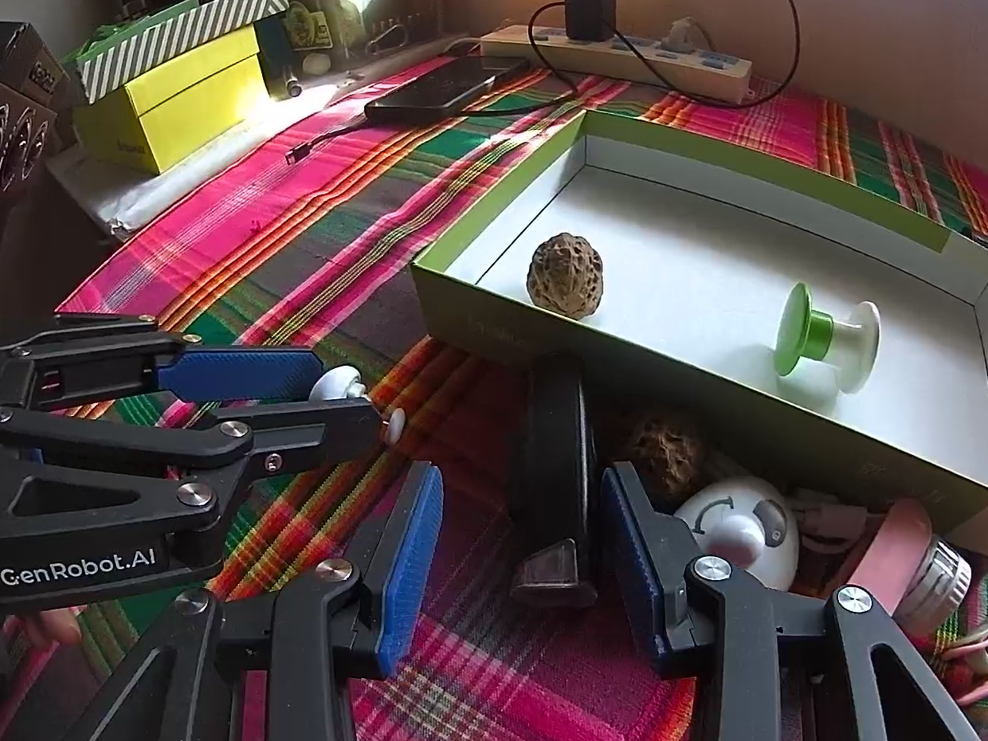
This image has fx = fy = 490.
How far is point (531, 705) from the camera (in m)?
0.100
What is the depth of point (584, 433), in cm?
11.9
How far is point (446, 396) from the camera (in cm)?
16.4
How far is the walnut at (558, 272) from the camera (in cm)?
17.2
